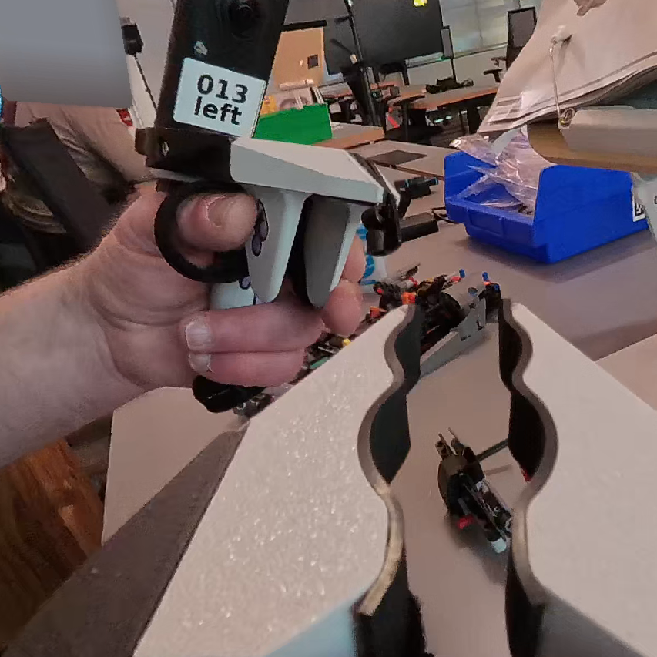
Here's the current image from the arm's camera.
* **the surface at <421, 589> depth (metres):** 0.289
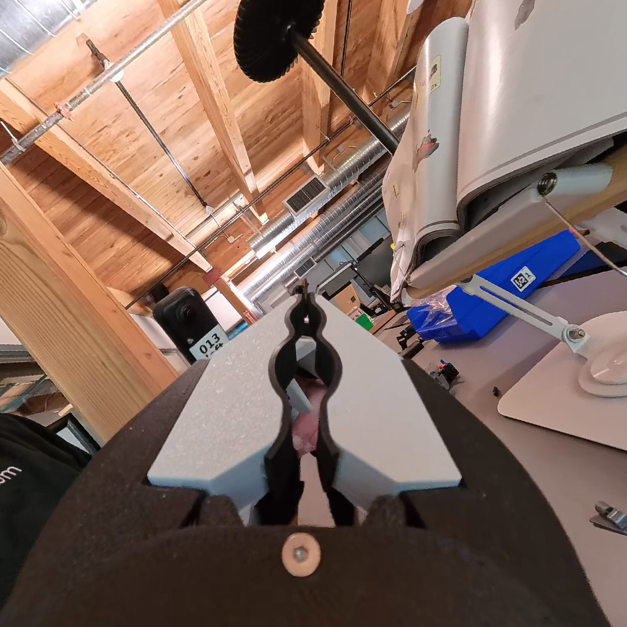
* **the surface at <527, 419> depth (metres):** 0.319
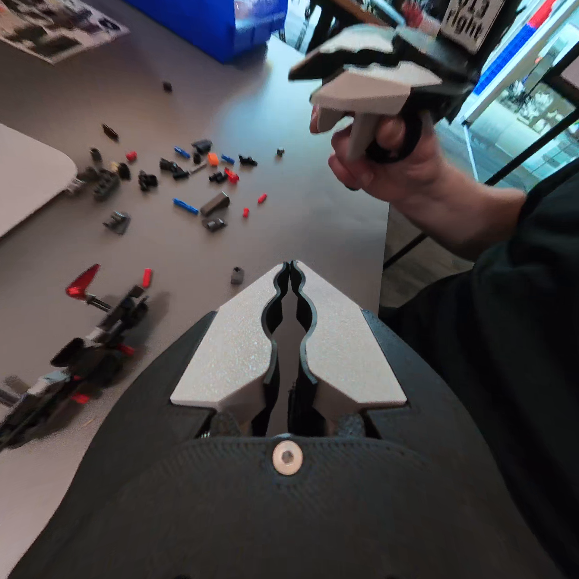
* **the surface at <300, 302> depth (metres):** 0.105
